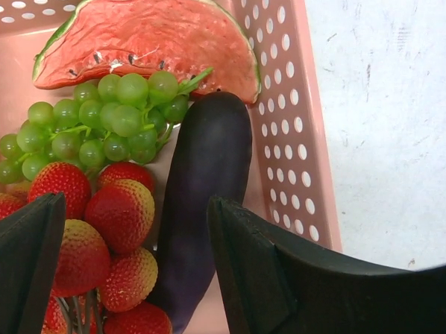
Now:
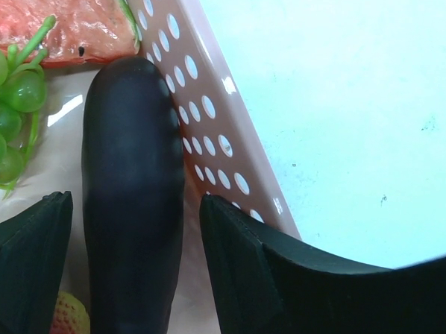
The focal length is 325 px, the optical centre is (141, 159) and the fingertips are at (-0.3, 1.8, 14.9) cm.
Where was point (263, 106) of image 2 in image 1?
[333, 161]
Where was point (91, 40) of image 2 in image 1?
[226, 86]
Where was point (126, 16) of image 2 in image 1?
[256, 76]
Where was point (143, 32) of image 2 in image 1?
[264, 89]
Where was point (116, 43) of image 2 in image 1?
[243, 92]
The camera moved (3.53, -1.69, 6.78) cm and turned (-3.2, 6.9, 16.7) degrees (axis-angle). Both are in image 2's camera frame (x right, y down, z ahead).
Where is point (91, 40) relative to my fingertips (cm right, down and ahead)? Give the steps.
Match in image 1: (226, 86)
Lens distortion: small
Without the rotation = (226, 86) rotated by (3.2, -6.9, -16.7) degrees = (160, 53)
Disparity in x = 160 - 91 = 69 px
Pixels from centre = 160 - 141 = 19 px
Depth = (focal length · move right - pixels from centre · move ahead) / disparity = (325 · 3.53 - 19 · 6.78) / 69 = (1147.25 - 128.82) / 69 = 1018.43 / 69 = 14.8 cm
Right of the camera = (x - centre x) · depth / focal length = (91 - 141) · 14.8 / 325 = -2.3 cm
Down from the camera = (y - centre y) · depth / focal length = (40 - 159) · 14.8 / 325 = -5.4 cm
Offset = (right, down, depth) - fingertips = (-2.3, -5.4, 14.8) - (-0.3, 1.8, 14.9) = (-2.0, -7.2, -0.1) cm
Between the fingers? no
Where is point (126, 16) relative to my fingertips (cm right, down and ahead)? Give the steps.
Match in image 1: (256, 76)
Lens distortion: small
Without the rotation = (256, 76) rotated by (3.2, -6.9, -16.7) degrees = (185, 36)
Disparity in x = 185 - 126 = 59 px
Pixels from centre = 185 - 141 = 44 px
Depth = (focal length · move right - pixels from centre · move ahead) / disparity = (325 · 3.53 - 44 · 6.78) / 59 = (1147.25 - 298.32) / 59 = 848.93 / 59 = 14.4 cm
Right of the camera = (x - centre x) · depth / focal length = (126 - 141) · 14.4 / 325 = -0.7 cm
Down from the camera = (y - centre y) · depth / focal length = (16 - 159) · 14.4 / 325 = -6.3 cm
Offset = (right, down, depth) - fingertips = (-0.7, -6.3, 14.4) - (-0.3, 1.8, 14.9) = (-0.4, -8.1, -0.5) cm
Between the fingers? no
